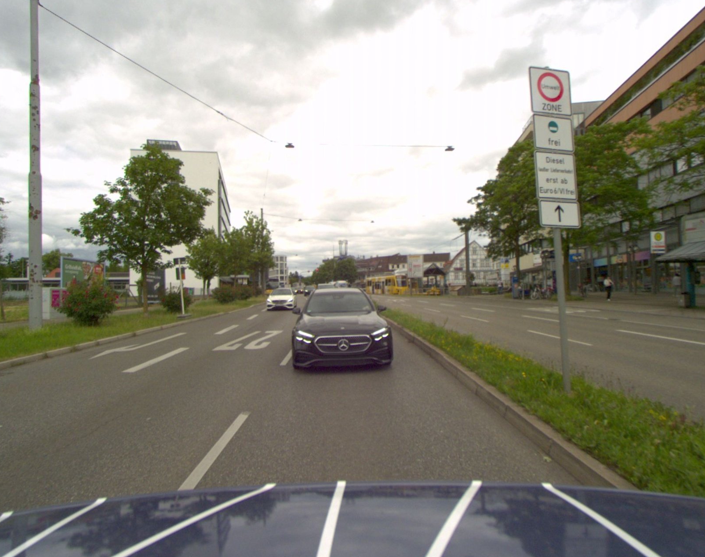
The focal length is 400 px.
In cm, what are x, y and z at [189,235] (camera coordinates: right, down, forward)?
(-843, -218, 2040)

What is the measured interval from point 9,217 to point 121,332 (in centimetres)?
4380

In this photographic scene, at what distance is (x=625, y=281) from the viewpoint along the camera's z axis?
41473mm

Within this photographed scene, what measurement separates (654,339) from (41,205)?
65.5 ft

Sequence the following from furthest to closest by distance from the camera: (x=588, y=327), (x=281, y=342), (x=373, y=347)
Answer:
(x=588, y=327) > (x=281, y=342) > (x=373, y=347)

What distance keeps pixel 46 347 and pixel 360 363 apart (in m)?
8.65

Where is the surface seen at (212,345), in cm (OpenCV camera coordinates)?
(-416, 199, 1165)

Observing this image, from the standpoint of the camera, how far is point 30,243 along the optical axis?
12.5 meters

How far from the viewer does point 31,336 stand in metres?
11.6

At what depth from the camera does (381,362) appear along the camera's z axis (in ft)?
25.9

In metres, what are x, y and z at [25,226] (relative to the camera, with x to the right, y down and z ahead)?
(-10.41, -1.65, 12.46)

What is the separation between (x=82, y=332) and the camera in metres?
13.0

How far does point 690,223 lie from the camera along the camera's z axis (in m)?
27.6

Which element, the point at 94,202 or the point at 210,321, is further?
the point at 210,321

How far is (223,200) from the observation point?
68009mm

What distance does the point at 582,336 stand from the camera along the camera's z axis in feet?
43.4

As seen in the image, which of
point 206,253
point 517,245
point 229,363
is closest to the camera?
point 229,363

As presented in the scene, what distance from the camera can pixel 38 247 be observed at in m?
12.7

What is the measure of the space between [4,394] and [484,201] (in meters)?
35.1

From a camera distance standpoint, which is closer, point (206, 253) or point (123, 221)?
point (123, 221)

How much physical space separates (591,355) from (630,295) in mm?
29820

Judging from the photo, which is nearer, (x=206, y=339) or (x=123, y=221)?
(x=206, y=339)

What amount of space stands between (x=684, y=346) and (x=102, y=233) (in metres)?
21.0
